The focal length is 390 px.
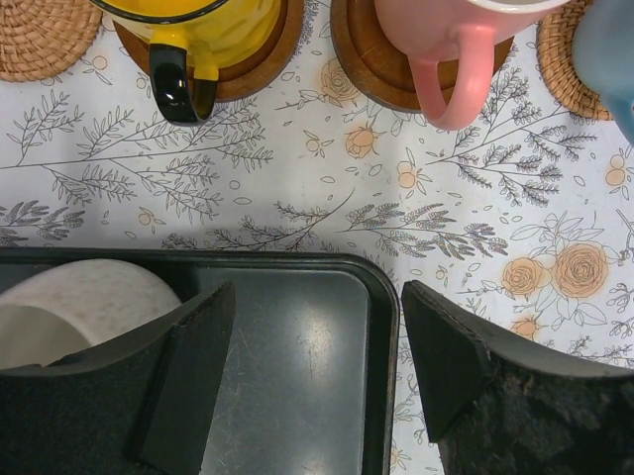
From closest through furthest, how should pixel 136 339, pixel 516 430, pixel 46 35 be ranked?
pixel 516 430 < pixel 136 339 < pixel 46 35

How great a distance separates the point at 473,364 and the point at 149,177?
0.224 meters

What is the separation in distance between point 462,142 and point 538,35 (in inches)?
3.08

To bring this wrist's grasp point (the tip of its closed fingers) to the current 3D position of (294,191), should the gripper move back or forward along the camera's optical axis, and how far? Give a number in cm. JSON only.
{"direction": "forward", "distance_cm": 9.8}

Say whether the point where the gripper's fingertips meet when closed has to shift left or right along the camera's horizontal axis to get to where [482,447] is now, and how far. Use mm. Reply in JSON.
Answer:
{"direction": "right", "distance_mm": 34}

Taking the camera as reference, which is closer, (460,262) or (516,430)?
(516,430)

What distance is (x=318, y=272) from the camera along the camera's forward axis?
0.257 meters

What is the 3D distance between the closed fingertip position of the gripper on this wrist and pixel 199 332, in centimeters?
5.4

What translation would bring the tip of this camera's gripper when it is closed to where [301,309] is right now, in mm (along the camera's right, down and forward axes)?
(-12, 26, 111)

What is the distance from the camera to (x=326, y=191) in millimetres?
248

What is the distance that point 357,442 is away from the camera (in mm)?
278

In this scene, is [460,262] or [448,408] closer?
[448,408]

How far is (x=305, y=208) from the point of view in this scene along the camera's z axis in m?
0.250

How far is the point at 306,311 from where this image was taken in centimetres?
26.0

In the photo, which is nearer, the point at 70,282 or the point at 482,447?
the point at 482,447

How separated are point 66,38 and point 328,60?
15.3 centimetres

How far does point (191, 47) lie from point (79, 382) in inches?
6.34

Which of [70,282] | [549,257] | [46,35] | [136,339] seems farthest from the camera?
[549,257]

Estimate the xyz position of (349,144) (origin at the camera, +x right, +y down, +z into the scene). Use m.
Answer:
(0.018, -0.061, 0.244)

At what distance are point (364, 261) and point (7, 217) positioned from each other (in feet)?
0.752

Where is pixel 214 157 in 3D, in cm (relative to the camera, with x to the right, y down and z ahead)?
(-6.6, -5.3, 24.3)

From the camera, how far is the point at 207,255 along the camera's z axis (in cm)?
24.0

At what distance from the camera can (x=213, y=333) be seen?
12.0cm

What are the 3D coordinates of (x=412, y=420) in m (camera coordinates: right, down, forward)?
(0.066, 0.128, 0.278)

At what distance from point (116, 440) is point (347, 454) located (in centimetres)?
25.0

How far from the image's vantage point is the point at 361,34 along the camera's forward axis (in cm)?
22.4

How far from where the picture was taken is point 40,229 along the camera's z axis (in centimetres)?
24.6
